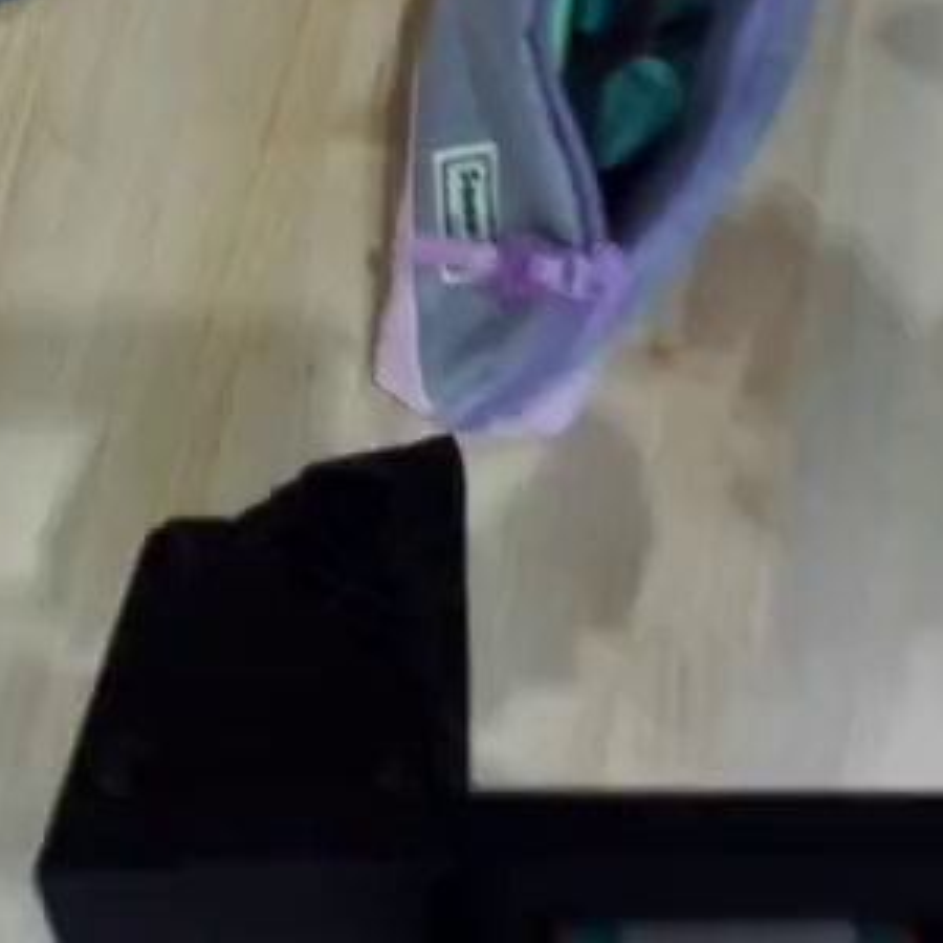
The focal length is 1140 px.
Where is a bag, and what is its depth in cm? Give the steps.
Position in the image: (504, 221)
Edge pixels: (413, 81), (760, 142)
Size in pixels = √((760 − 413)² + (142 − 81)²) = 352 px
Physical size ≈ 10.6 cm
Distance = focal length × physical size / size in pixels = 1140 × 10.6 / 352 = 34.3 cm
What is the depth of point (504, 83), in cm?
31.9
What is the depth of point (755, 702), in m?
0.404
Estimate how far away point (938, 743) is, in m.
0.420
